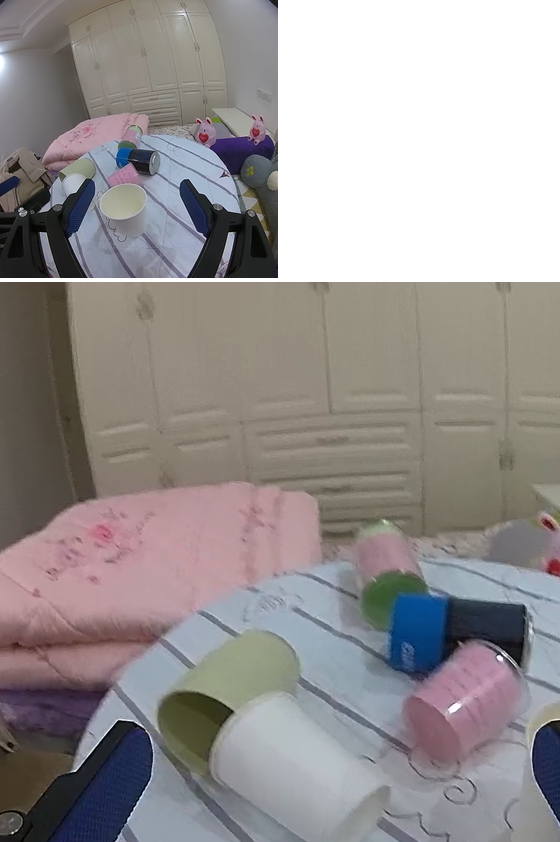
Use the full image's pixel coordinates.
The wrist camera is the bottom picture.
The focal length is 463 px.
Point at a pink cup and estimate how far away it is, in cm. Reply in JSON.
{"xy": [462, 705], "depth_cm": 27.5}
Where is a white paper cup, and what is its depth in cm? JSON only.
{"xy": [292, 777], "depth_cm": 22.6}
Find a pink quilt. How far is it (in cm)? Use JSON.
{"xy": [140, 585], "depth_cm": 91.0}
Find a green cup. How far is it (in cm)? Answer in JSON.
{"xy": [226, 687], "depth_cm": 27.2}
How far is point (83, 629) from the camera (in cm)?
82.8
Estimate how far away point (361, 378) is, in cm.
183.1
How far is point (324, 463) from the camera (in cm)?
201.4
